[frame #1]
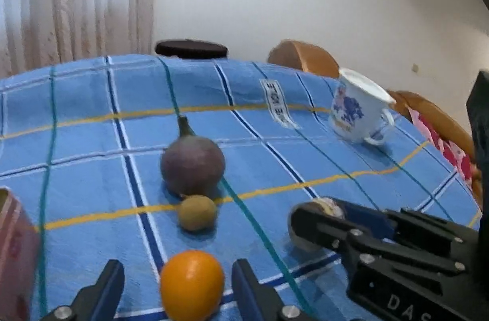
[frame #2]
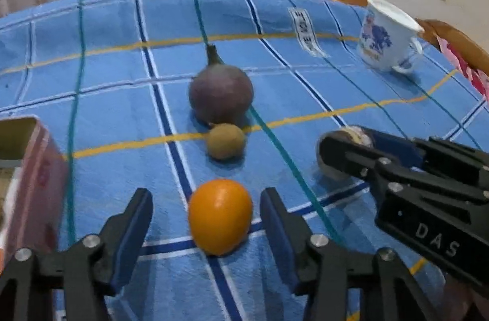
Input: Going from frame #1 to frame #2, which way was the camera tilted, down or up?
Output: down
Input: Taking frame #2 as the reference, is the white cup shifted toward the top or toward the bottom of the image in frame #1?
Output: toward the bottom
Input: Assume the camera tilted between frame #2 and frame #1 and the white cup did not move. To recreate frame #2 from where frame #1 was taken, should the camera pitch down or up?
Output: down
